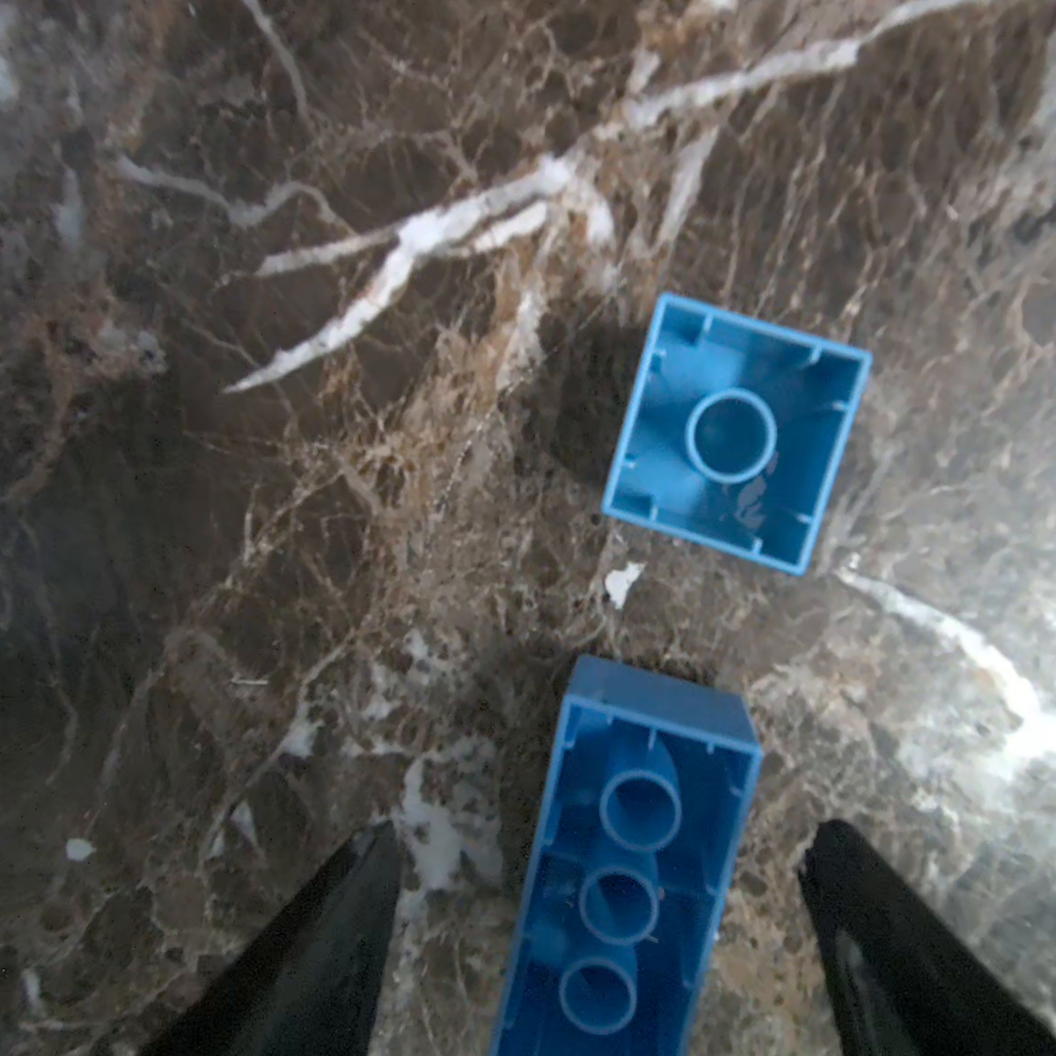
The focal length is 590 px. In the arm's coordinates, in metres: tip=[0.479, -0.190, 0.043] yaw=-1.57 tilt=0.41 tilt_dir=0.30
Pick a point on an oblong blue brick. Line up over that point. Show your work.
Oblong blue brick: pixel (633, 869)
Spot straight below the gripper: (597, 832)
Gap right in the image ~ 0.006 m
Gap up in the image ~ -0.005 m
Image right, in the arm's axes = (cos(yaw), sin(yaw)) = (cos(-1.57), sin(-1.57)) = (0.001, -1.000)
Image up, in the arm's axes = (-sin(yaw), cos(yaw)) = (1.000, 0.001)
Move = gap right * image right + gap up * image up = 0.006 * (0.001, -1.000) + (-0.005) * (1.000, 0.001) = (-0.005, -0.006) m
New position = tip + move = (0.479, -0.190) + (-0.005, -0.006) = (0.474, -0.196) m
Distance to move = sqrt((-0.005)**2 + (-0.006)**2) = 0.008 m
Lined up already (within 0.02 m)? 0.008 < 0.02, so yes
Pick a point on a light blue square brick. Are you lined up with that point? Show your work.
Light blue square brick: pixel (737, 434)
Spot straight below the gripper: (597, 832)
Gap right in the image ~ 0.022 m
Gap up in the image ~ 0.062 m
Image right, in the arm's axes = (cos(yaw), sin(yaw)) = (cos(-1.57), sin(-1.57)) = (0.001, -1.000)
Image up, in the arm's axes = (-sin(yaw), cos(yaw)) = (1.000, 0.001)
Move = gap right * image right + gap up * image up = 0.022 * (0.001, -1.000) + 0.062 * (1.000, 0.001) = (0.062, -0.022) m
New position = tip + move = (0.479, -0.190) + (0.062, -0.022) = (0.541, -0.212) m
Distance to move = sqrt(0.062**2 + (-0.022)**2) = 0.066 m
Lined up (within 0.02 m)? 0.066 >= 0.02, so no
